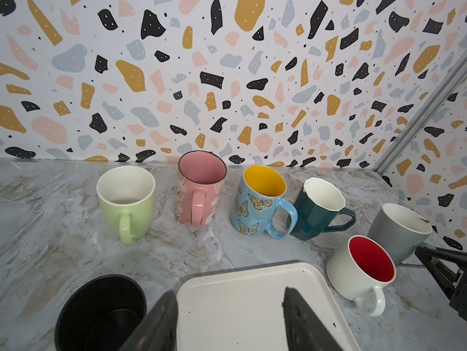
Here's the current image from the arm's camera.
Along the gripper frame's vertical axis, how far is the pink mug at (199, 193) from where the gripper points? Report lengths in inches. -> down by 3.0in
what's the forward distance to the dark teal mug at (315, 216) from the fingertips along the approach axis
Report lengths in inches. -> 10.4in
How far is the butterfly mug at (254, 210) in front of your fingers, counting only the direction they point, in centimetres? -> 26.0cm
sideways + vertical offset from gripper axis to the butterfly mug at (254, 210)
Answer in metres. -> right by 0.047m; down by 0.126m
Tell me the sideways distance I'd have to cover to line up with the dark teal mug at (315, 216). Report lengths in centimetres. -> right by 16.3cm
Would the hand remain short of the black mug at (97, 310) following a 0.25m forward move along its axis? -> nope
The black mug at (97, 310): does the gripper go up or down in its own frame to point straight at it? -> down
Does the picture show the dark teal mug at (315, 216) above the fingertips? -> yep
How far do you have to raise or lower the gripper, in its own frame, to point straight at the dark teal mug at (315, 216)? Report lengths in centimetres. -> down by 14.2cm
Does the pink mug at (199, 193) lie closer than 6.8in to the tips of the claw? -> nope
